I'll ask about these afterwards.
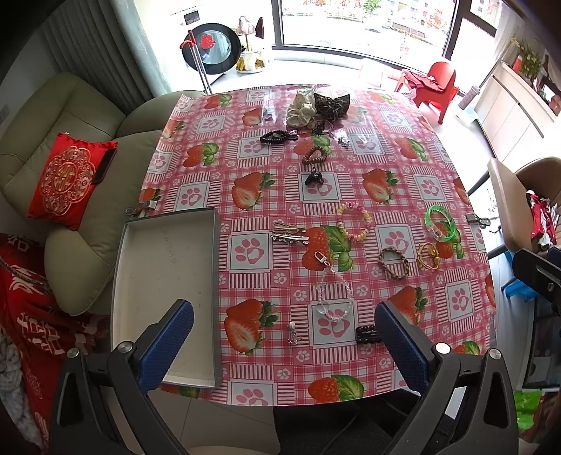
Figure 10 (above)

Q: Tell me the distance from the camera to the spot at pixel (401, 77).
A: Depth: 121.9 cm.
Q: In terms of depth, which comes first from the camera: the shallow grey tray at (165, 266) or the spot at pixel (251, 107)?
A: The closer one is the shallow grey tray at (165, 266).
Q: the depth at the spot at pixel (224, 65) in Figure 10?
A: It's 124.4 cm away.
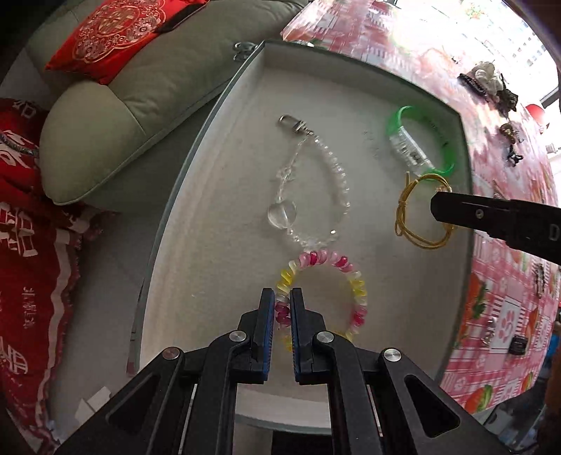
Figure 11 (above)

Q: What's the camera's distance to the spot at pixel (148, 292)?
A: 10.5 cm.
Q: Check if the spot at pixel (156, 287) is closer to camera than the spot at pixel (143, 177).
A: Yes.
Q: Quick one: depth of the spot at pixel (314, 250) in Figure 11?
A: Maybe 13.6 cm.
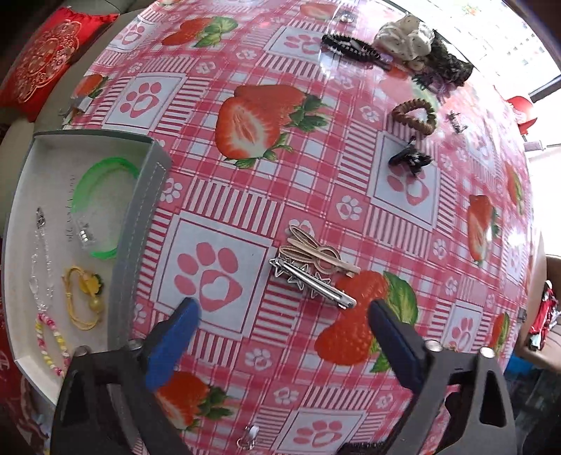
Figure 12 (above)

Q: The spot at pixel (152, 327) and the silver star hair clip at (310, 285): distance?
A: Straight line: 12.0 cm.
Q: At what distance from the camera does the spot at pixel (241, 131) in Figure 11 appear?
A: About 15.2 cm.
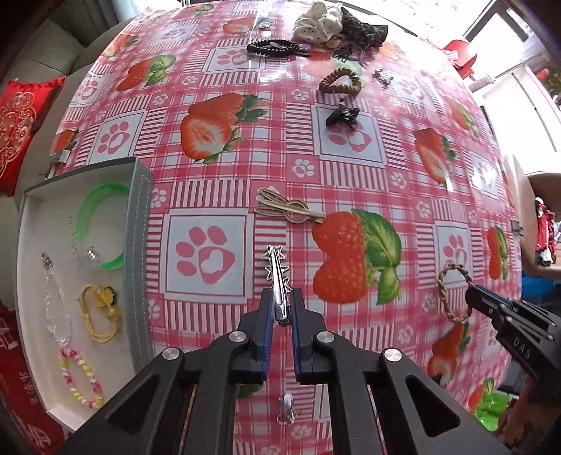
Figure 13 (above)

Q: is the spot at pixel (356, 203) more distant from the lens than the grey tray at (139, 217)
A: Yes.
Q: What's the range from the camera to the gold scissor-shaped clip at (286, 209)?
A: It's 16.8 cm away.
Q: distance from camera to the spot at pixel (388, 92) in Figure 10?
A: I'd estimate 54.1 cm.
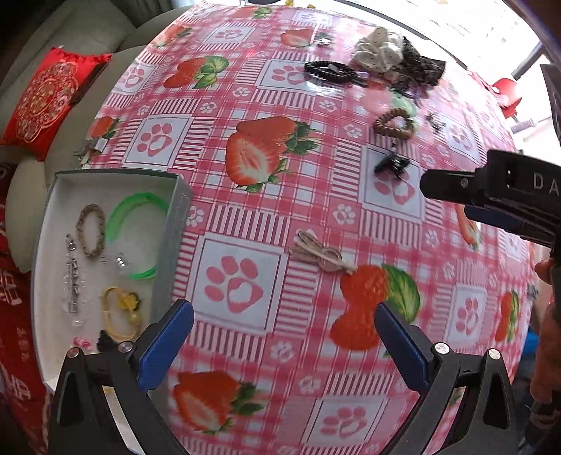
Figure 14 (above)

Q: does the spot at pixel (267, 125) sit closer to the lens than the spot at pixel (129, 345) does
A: No.
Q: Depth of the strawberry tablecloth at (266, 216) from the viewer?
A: 17.7 cm from the camera.
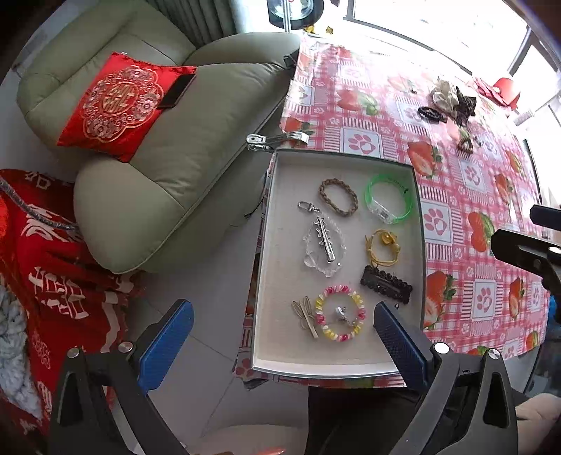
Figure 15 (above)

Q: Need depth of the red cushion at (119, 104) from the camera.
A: I'd say 43.6 cm.
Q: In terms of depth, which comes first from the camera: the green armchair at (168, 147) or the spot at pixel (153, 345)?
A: The spot at pixel (153, 345) is nearer.
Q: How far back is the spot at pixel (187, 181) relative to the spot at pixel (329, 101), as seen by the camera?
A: by 10.6 cm
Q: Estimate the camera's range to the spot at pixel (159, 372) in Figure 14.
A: The camera is 6.6 cm from the spot at pixel (159, 372) in Figure 14.
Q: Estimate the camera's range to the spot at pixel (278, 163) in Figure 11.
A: Estimated at 14.9 cm.
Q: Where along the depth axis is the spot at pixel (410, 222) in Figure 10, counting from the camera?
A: The depth is 35.7 cm.
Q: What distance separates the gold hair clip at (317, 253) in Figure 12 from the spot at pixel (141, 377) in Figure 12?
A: About 12.2 cm, straight-line.
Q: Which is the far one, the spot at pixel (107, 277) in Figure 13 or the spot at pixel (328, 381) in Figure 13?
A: The spot at pixel (107, 277) in Figure 13 lies farther out.
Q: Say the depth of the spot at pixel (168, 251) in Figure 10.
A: Maybe 35.8 cm.
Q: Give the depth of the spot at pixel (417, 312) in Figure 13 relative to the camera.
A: 17.0 cm.
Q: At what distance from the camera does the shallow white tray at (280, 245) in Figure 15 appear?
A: That's 28.3 cm.
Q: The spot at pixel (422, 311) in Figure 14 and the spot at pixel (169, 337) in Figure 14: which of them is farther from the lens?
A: The more distant is the spot at pixel (422, 311) in Figure 14.
